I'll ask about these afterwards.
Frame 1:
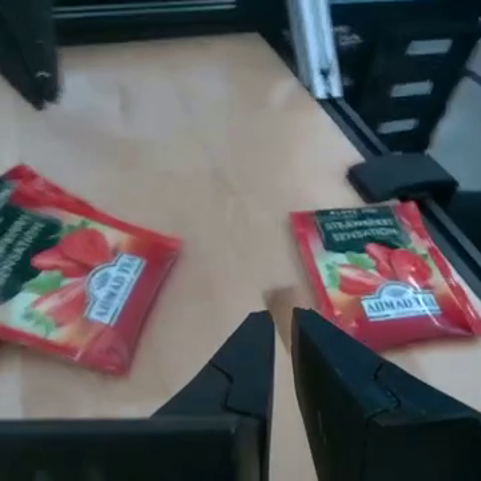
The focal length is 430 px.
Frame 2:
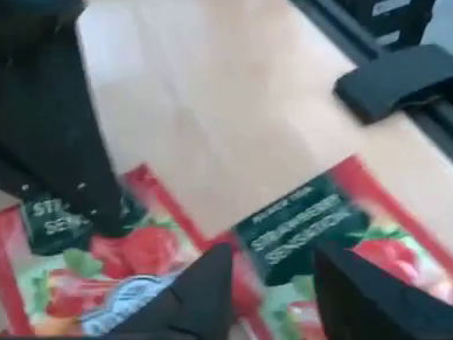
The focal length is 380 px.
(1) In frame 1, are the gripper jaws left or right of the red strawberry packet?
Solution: left
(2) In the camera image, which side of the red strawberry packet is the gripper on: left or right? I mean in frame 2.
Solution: right
